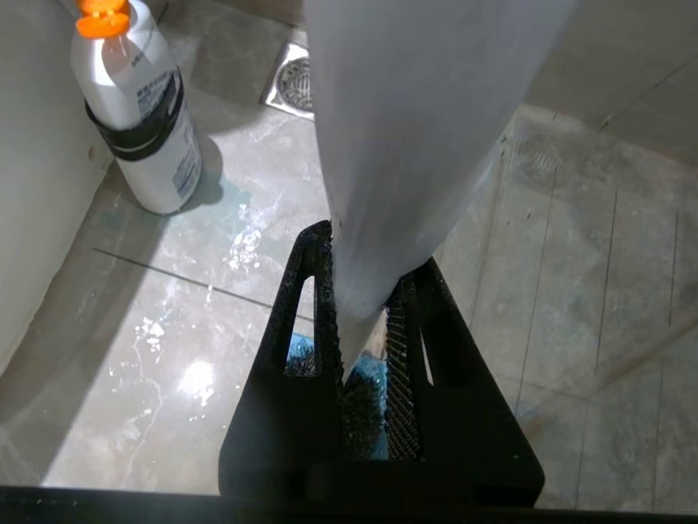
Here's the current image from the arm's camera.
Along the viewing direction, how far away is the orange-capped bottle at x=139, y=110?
The camera is 33.8 cm from the orange-capped bottle at x=139, y=110.
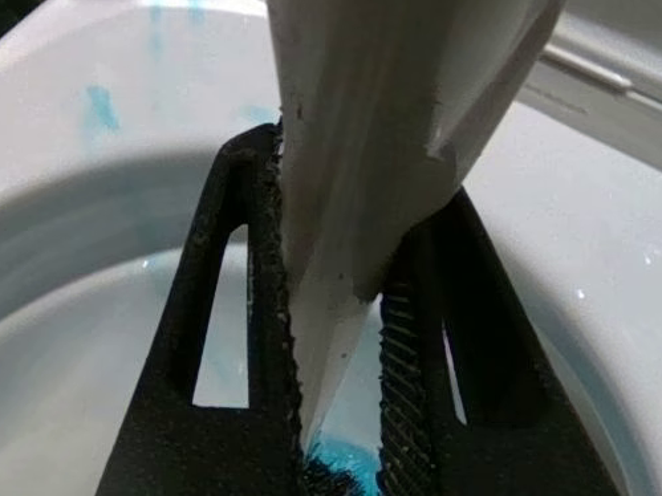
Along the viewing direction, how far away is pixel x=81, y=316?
The camera is 35.9 cm from pixel x=81, y=316.
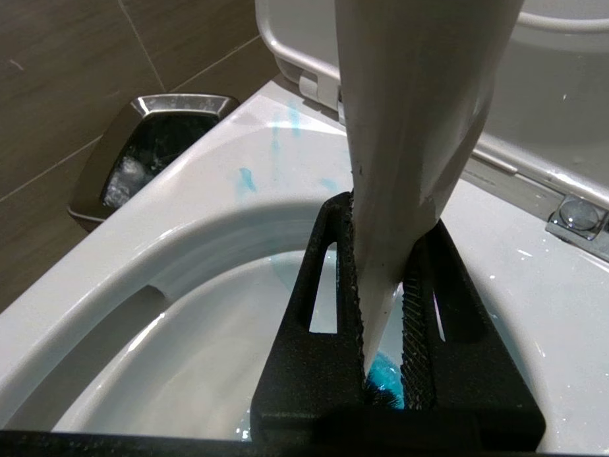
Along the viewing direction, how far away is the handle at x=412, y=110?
The camera is 6.9 cm from the handle at x=412, y=110.
